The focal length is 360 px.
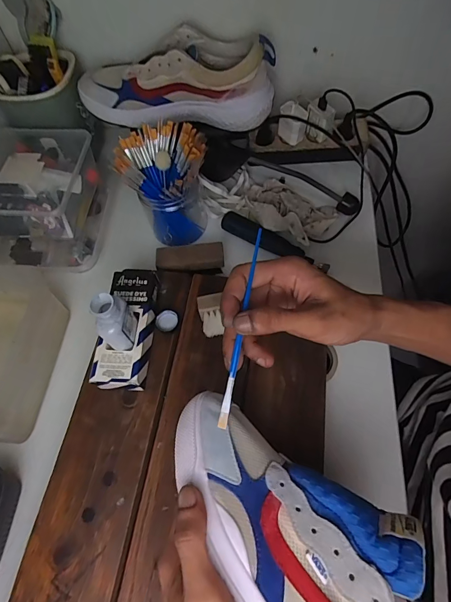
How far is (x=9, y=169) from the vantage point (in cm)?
51.5

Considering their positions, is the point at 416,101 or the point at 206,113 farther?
the point at 416,101

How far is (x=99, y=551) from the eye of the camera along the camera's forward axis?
13.79 inches

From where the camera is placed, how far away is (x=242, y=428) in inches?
11.99

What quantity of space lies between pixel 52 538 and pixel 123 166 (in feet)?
1.395

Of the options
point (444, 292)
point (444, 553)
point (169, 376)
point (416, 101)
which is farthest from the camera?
point (444, 292)

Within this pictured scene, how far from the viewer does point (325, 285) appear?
0.291m

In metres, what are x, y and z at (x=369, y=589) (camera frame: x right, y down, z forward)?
(0.093, 0.187, 0.234)

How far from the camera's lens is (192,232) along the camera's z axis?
561 mm

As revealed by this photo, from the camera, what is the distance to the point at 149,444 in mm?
393

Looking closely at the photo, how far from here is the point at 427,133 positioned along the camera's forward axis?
76.1cm

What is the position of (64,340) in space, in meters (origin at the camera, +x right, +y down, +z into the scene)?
(-0.222, 0.055, 0.497)

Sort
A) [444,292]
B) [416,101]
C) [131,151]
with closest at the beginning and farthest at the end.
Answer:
1. [131,151]
2. [416,101]
3. [444,292]

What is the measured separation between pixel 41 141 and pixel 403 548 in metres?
0.669

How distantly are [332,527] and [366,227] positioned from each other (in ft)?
1.431

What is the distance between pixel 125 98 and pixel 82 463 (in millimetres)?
501

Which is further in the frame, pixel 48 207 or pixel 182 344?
pixel 48 207

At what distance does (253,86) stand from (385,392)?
461 millimetres

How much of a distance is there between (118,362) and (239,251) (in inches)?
10.16

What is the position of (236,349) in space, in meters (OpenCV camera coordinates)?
(0.009, 0.040, 0.297)

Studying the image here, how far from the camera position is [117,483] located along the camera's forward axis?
378 millimetres

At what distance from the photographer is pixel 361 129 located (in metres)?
0.616

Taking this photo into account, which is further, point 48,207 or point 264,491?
point 48,207
